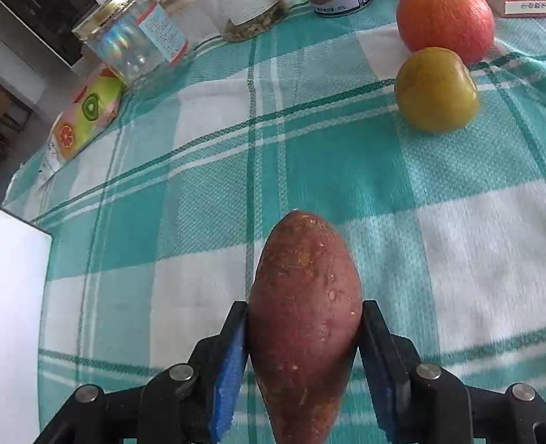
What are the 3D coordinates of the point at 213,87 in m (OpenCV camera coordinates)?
(-0.058, -0.126, 0.284)

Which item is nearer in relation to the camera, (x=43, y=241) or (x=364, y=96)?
(x=364, y=96)

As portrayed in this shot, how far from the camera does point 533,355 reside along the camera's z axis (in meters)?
0.10

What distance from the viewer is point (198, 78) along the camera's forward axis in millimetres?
304

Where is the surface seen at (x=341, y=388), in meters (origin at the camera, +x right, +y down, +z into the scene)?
(0.021, 0.052, 0.091)

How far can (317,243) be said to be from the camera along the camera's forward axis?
0.11m

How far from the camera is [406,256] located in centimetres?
14.9

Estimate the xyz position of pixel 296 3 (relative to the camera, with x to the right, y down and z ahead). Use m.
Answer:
(0.020, -0.237, 0.296)

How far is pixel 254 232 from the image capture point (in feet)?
0.64

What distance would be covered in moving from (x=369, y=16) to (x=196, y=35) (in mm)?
228

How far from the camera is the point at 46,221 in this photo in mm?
352

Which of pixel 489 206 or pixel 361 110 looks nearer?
pixel 489 206

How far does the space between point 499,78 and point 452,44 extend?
44 mm

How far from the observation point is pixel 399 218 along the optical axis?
15.9 cm

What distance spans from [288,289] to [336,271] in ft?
0.05

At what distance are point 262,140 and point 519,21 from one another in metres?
0.23

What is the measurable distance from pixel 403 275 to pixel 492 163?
0.263ft

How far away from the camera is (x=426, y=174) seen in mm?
161

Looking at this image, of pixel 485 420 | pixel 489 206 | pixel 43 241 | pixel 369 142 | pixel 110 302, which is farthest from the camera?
pixel 43 241

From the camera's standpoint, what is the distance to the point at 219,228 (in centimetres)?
20.9

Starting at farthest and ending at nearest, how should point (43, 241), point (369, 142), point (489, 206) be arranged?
point (43, 241), point (369, 142), point (489, 206)

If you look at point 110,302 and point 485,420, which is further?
point 110,302

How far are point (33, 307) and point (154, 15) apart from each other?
0.34 metres
